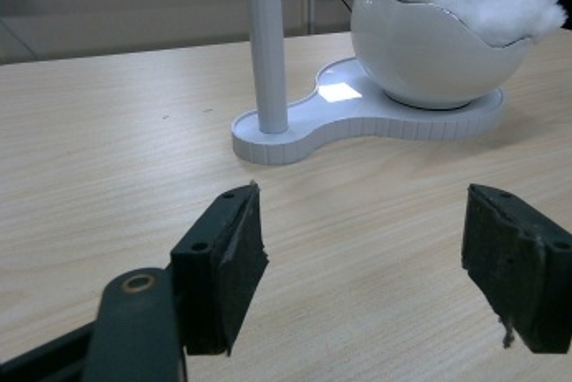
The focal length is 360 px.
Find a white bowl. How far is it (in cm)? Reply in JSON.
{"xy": [429, 62], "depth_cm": 23.2}
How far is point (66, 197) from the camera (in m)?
0.195
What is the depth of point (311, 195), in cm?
20.5
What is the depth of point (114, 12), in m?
1.268
